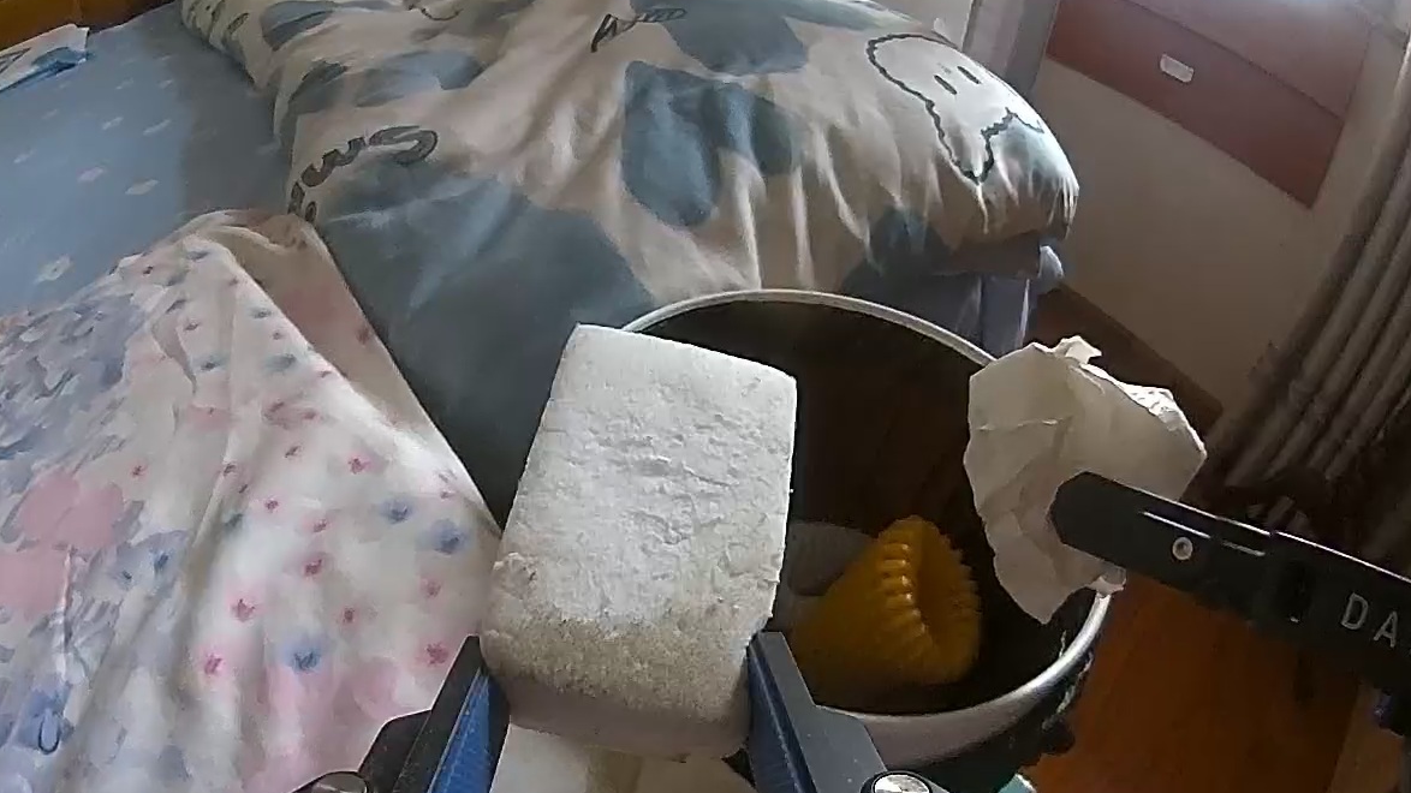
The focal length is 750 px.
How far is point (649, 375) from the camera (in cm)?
14.3
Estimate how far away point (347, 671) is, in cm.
19.5
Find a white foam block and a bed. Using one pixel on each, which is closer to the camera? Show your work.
White foam block: at (654, 543), depth ≈ 12.2 cm
Bed: at (52, 242), depth ≈ 56.1 cm
Compare the depths: 12.2 < 56.1
Closer: white foam block
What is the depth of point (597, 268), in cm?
34.4
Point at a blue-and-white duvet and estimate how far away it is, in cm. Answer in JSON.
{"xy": [654, 85], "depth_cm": 43.0}
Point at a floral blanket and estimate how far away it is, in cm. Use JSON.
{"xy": [88, 519], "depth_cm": 22.8}
